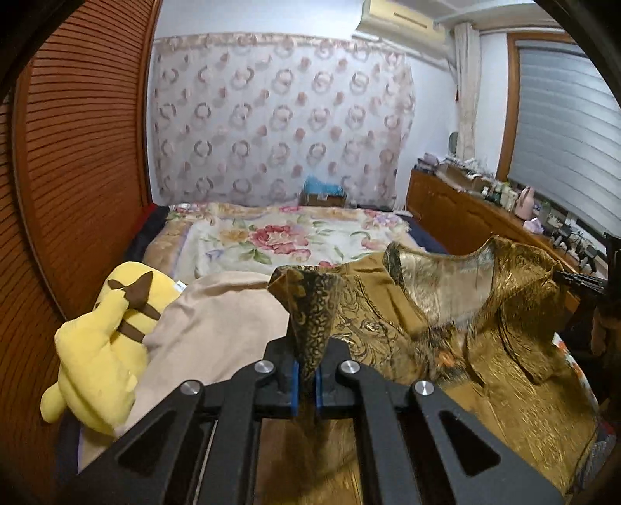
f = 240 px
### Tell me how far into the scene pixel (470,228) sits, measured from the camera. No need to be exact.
The estimated depth of pixel (470,228) from the camera is 141 centimeters.

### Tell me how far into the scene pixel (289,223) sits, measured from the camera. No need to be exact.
The estimated depth of pixel (289,223) from the camera is 122 centimeters.

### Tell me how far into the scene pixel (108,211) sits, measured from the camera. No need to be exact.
The estimated depth of pixel (108,211) from the camera is 62 centimeters.

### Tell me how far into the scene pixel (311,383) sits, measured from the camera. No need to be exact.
The estimated depth of pixel (311,383) from the camera is 8 centimeters.

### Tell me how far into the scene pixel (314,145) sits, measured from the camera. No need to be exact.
The estimated depth of pixel (314,145) from the camera is 184 centimeters.

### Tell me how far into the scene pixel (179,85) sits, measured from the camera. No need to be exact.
The estimated depth of pixel (179,85) from the camera is 131 centimeters.

